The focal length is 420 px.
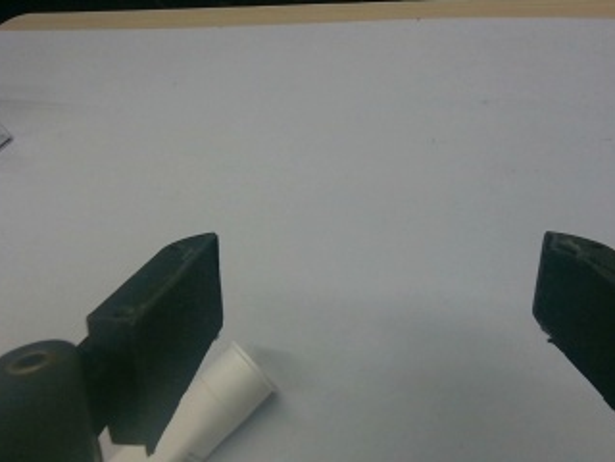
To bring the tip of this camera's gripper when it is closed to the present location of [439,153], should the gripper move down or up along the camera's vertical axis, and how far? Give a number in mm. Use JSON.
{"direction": "up", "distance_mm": 55}

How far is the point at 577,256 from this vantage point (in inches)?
3.08

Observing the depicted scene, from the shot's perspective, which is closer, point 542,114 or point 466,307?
point 466,307

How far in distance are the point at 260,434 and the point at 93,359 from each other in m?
0.116

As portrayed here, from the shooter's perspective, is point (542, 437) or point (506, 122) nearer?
point (542, 437)

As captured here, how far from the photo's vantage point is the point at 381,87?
302 millimetres

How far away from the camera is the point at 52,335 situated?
0.710 ft

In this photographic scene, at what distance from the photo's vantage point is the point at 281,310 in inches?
7.84

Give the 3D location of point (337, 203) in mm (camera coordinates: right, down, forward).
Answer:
(17, -16, 237)

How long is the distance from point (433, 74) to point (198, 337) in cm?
27.8

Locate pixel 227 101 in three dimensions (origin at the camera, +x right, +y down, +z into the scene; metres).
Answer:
(-0.061, -0.101, 0.331)

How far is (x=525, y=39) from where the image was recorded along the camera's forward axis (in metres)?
0.307

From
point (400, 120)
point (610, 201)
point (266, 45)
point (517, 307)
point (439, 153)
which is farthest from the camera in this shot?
point (266, 45)

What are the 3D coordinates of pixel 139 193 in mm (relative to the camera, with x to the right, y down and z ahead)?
(-108, -24, 277)

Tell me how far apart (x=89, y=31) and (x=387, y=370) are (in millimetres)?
504

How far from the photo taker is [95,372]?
66 millimetres

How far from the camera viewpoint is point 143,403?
0.220 ft

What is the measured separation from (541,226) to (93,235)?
252mm

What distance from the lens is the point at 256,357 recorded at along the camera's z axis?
0.186 m

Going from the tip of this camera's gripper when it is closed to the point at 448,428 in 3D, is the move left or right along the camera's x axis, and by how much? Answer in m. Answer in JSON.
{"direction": "right", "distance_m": 0.035}

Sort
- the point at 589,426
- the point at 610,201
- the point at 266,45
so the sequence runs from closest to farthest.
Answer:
1. the point at 589,426
2. the point at 610,201
3. the point at 266,45

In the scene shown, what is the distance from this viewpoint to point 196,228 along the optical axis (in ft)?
0.807

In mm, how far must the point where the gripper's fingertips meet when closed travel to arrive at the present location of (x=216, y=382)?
83

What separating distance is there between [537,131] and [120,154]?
281mm

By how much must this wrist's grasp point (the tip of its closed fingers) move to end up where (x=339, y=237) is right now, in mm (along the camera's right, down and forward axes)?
(0, -5, 109)

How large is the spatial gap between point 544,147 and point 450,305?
0.396 feet

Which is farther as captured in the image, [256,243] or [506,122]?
[506,122]
